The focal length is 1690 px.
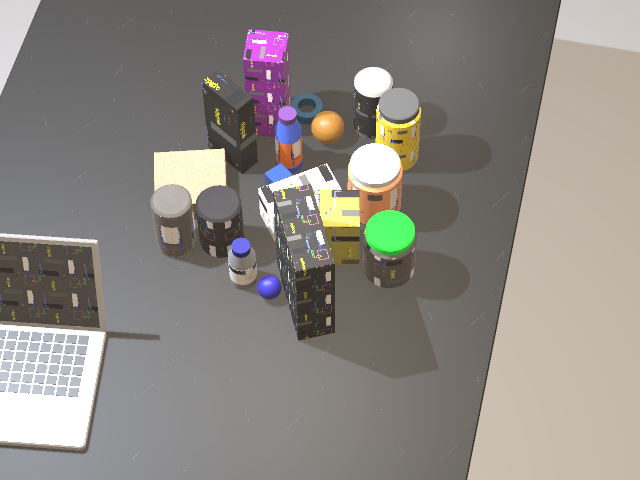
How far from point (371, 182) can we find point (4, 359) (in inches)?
25.51

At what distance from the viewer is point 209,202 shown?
2.713 meters

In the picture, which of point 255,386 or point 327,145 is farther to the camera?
point 327,145

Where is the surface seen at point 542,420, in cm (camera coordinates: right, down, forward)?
(47.2, 38.3, 357.7)

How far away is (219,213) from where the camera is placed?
8.862 ft

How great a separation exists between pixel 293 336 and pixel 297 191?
0.247 meters

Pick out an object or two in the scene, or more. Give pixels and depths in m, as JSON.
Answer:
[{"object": "ball", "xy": [269, 287], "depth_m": 2.709}, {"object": "box", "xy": [305, 261], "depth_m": 2.536}]

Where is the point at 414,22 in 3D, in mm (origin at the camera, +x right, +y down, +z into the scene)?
(172, -395, 3067)

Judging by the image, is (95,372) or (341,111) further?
(341,111)

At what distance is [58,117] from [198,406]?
24.89 inches

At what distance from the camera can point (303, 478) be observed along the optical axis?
256.1 centimetres

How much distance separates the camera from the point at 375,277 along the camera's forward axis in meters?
2.728

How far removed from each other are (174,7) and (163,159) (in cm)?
38.0

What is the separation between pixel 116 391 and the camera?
2.647 meters

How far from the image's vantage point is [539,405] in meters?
3.597

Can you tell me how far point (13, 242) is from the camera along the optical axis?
8.465ft

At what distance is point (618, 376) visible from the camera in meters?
3.635

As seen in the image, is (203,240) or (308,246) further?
(203,240)
